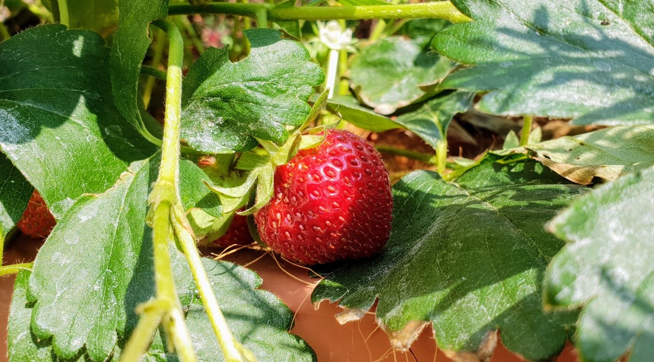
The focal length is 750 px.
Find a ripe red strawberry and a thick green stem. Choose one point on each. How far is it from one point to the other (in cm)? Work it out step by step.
Ripe red strawberry: at (329, 203), depth ≈ 17.6 cm
Thick green stem: at (172, 104), depth ≈ 15.8 cm
Offset in the image plane ≈ 4.0 cm
Depth offset = 17.6 − 15.8 = 1.8 cm
Straight-line distance = √(offset in the image plane² + depth offset²) = √(4.0² + 1.8²) = 4.4 cm
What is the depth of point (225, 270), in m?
0.181
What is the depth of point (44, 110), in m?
0.168
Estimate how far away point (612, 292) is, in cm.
12.3
